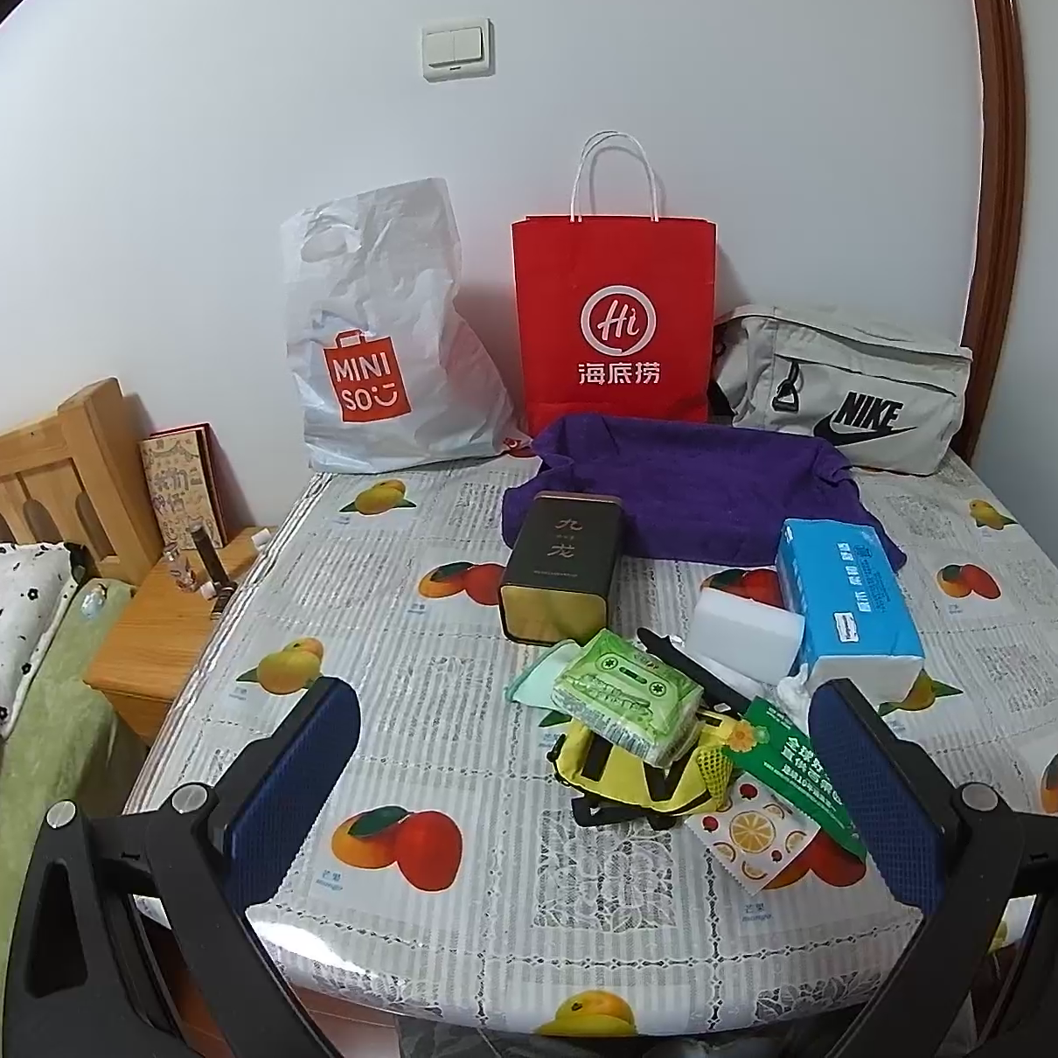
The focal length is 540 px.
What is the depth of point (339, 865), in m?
0.256
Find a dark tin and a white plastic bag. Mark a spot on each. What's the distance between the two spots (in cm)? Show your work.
Dark tin: at (563, 568), depth ≈ 38.8 cm
White plastic bag: at (388, 341), depth ≈ 49.6 cm
Gap in the image plane ≈ 28.6 cm
Depth gap = 49.6 − 38.8 = 10.8 cm
Straight-line distance = √(gap in the image plane² + depth gap²) = √(28.6² + 10.8²) = 30.6 cm
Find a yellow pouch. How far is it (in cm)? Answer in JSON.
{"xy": [620, 782], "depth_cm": 29.7}
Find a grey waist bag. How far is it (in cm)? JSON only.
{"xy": [847, 393], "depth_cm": 58.4}
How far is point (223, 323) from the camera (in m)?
0.645
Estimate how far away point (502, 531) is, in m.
0.499
